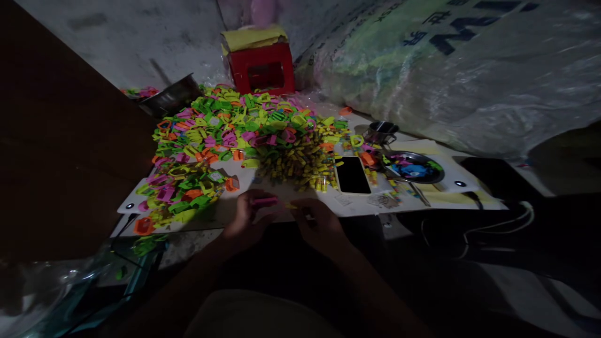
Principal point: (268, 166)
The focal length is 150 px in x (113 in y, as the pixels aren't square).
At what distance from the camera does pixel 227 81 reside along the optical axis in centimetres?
81.0

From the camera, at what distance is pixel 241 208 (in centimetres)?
23.3

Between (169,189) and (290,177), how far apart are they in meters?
0.337

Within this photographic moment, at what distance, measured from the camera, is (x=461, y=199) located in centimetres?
35.5

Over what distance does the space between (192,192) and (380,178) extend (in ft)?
1.731

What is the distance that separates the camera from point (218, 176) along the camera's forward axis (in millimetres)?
457

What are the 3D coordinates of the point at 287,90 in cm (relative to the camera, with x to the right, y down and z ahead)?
(9.1, -49.0, 71.0)

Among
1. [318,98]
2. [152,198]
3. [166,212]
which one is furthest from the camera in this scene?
[318,98]

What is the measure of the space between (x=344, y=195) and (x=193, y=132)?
2.045 feet

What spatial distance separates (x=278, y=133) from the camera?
51.1cm

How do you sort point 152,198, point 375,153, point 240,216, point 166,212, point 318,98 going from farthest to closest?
1. point 318,98
2. point 375,153
3. point 166,212
4. point 152,198
5. point 240,216

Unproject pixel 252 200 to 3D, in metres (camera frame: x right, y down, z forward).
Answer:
(-0.029, 0.080, 0.258)

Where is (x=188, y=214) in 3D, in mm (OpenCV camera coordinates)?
(-212, 167, 385)

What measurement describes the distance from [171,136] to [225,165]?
309 mm

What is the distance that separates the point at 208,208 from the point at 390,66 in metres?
0.753

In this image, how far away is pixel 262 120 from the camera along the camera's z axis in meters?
0.576

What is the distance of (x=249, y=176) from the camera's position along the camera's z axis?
1.582 feet

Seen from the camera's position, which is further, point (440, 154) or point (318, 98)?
point (318, 98)

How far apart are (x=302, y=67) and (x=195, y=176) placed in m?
0.793

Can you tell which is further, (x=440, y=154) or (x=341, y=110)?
(x=341, y=110)

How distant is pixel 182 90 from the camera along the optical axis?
2.179 ft

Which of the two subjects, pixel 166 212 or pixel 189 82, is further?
pixel 189 82

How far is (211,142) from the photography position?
1.997 feet
